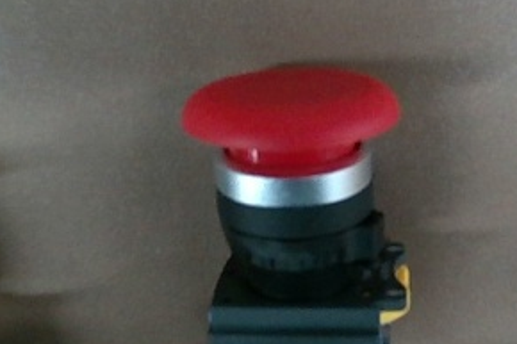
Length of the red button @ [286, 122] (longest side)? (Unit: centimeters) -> 4.0
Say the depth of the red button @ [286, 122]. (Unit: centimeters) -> 12.0
